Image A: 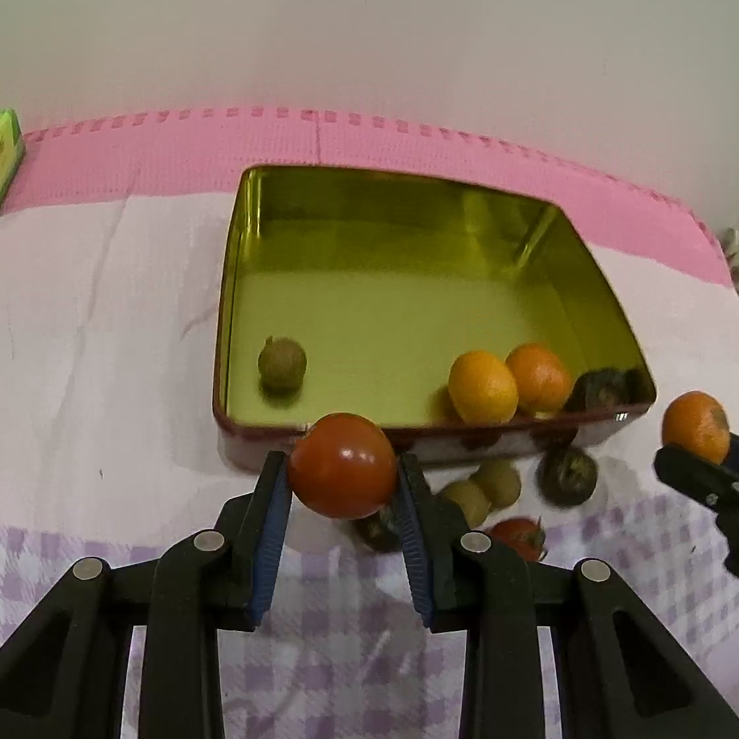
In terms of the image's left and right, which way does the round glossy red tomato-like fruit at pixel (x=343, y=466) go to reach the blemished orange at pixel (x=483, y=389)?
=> right
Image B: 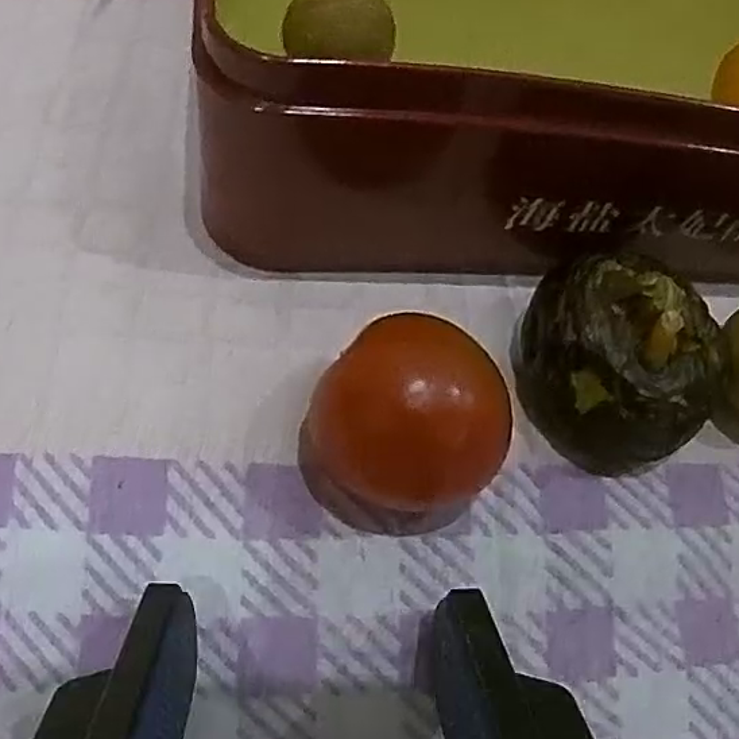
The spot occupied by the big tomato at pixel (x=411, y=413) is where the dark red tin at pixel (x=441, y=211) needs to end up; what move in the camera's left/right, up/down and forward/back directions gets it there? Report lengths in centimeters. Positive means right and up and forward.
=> -0.8, -3.5, -2.1
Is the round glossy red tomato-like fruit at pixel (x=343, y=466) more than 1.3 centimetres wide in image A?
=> yes
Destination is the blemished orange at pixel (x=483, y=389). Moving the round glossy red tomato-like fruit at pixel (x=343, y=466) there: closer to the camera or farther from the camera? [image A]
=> farther
